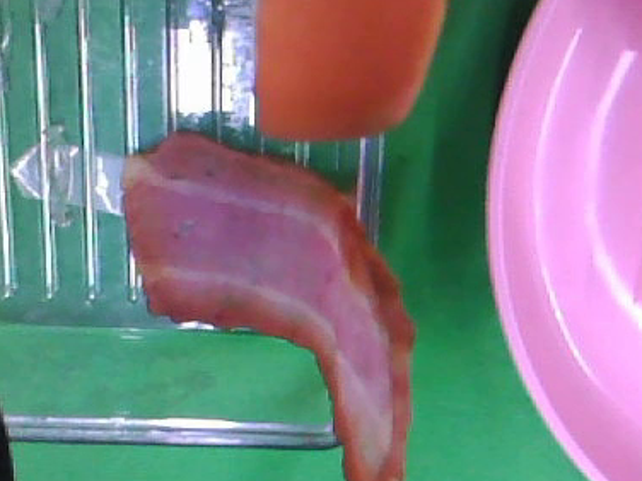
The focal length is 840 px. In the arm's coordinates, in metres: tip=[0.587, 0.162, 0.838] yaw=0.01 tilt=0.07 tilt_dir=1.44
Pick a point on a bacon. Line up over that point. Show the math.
Bacon: at (245, 241)
Spot straight below the gripper: (326, 286)
Error right in the picture ≈ -0.021 m
Error up in the picture ≈ -0.001 m
Picture right, in the arm's axes = (cos(yaw), sin(yaw)) = (cos(0.01), sin(0.01)) = (1.000, 0.010)
Picture up, in the arm's axes = (-sin(yaw), cos(yaw)) = (-0.010, 1.000)
Move = error right × picture right + error up × picture up = -0.021 × (1.000, 0.010) + (-0.001) × (-0.010, 1.000) = (-0.021, -0.001) m
New position = tip + move = (0.587, 0.162) + (-0.021, -0.001) = (0.566, 0.161) m
Distance to move = √((-0.021)² + (-0.001)²) = 0.021 m
Lined up to begin with (within 0.02 m)? 0.021 ≥ 0.02, so no
